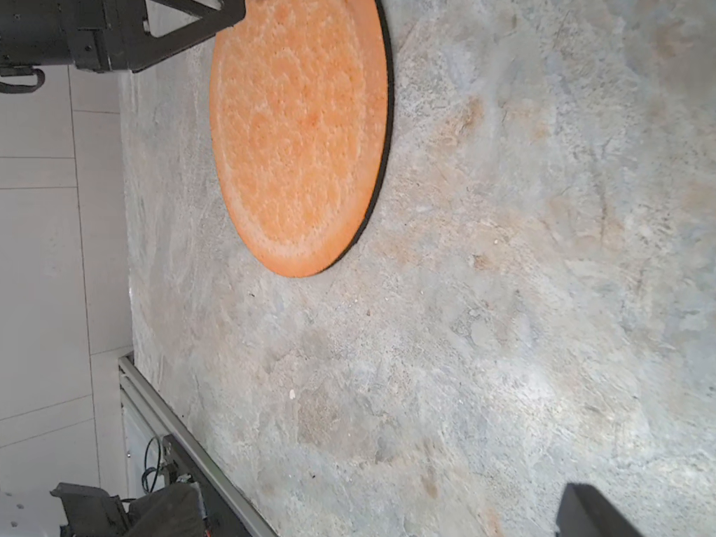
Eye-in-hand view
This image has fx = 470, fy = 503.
Question: Is the tool tip left of the orange coaster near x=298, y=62? Answer yes or no.
Answer: no

Question: How far should the end effector advance along its axis to be level with the orange coaster? (in inches)
Answer: 10.2 inches

